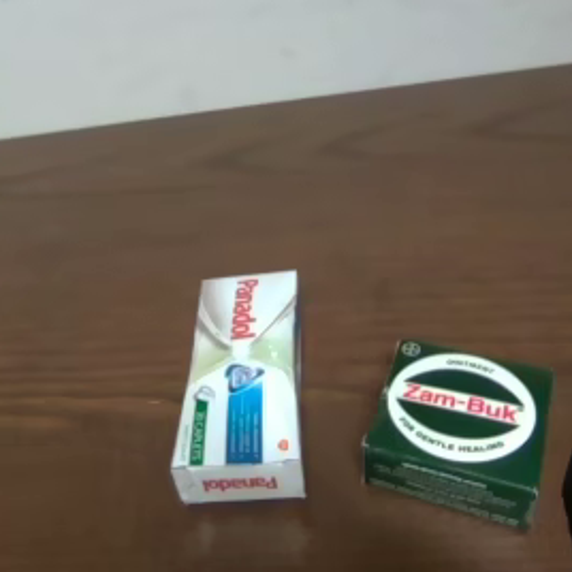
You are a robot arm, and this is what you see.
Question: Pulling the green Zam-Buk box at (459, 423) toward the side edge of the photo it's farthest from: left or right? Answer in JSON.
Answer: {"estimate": "left"}

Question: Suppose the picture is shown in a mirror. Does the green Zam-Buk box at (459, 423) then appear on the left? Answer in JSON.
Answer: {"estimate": "yes"}

